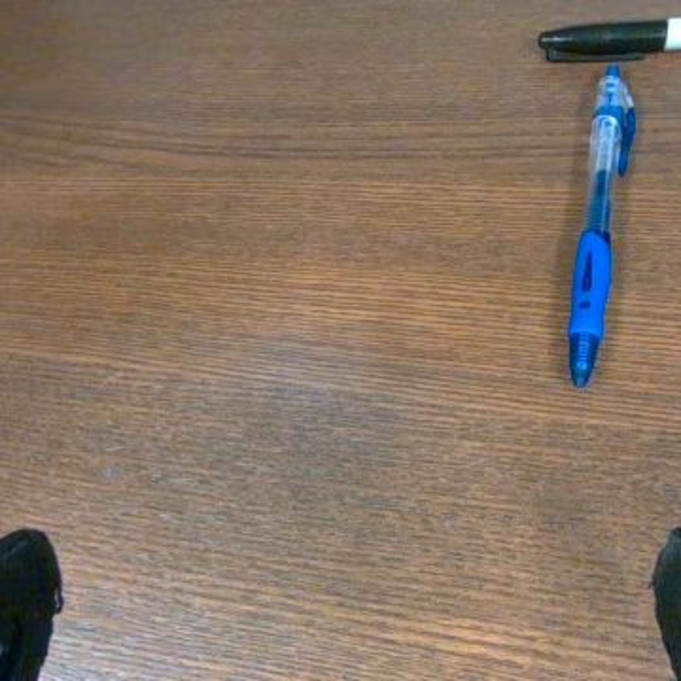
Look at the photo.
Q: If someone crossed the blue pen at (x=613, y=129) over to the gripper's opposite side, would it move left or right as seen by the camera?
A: Left.
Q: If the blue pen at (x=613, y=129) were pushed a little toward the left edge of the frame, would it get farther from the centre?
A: No.
